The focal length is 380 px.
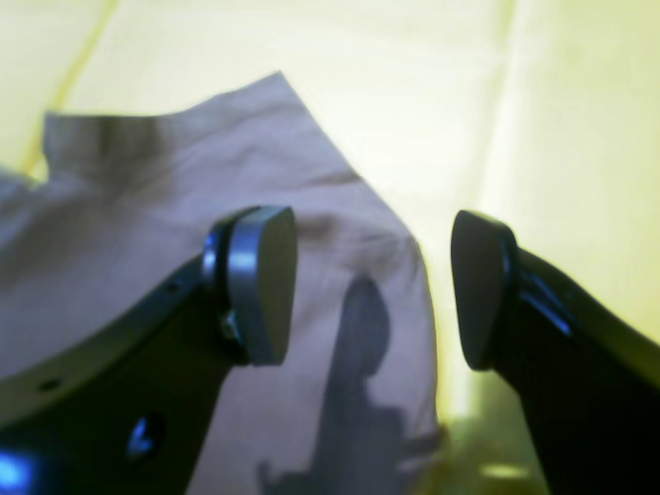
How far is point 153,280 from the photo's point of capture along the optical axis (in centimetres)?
21.4

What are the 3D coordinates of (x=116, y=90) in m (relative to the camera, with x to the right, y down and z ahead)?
(-0.131, -0.098, 0.247)

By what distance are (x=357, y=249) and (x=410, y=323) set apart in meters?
0.05

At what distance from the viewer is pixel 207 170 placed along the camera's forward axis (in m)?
0.23

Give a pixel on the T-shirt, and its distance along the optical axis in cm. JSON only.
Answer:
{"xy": [99, 240], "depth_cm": 22.4}

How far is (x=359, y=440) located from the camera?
0.18 m

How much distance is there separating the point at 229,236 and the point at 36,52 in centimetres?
27.0

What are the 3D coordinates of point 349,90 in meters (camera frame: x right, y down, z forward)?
(0.013, -0.097, 0.232)

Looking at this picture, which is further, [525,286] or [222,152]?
[222,152]

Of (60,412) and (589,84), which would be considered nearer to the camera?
(60,412)

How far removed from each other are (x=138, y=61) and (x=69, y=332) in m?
0.17

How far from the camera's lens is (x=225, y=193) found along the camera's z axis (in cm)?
22.2

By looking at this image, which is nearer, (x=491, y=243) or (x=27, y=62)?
(x=491, y=243)

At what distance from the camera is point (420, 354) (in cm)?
18.8

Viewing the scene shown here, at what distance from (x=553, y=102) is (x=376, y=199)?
0.416 feet

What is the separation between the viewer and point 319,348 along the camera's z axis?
194 mm

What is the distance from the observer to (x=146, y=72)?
249 mm

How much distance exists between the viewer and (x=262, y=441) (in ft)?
0.61
